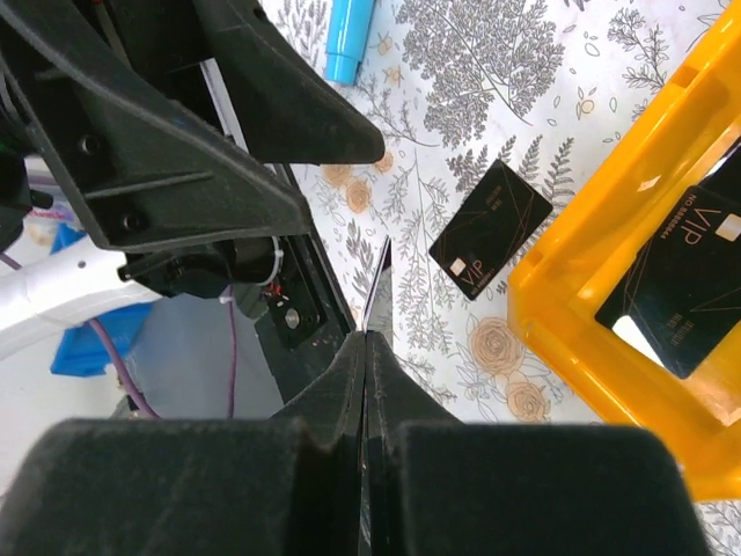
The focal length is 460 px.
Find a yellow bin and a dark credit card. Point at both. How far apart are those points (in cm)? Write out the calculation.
Yellow bin: at (688, 127), depth ~ 19.4 cm
Dark credit card: at (503, 211), depth ~ 30.4 cm
Offset in the image plane ~ 5.3 cm
Depth offset = 30.4 - 19.4 = 11.0 cm
Distance = sqrt(offset in the image plane**2 + depth offset**2) = sqrt(5.3**2 + 11.0**2) = 12.2 cm
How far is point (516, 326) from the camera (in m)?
0.254
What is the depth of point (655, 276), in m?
0.238
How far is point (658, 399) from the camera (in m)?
0.232
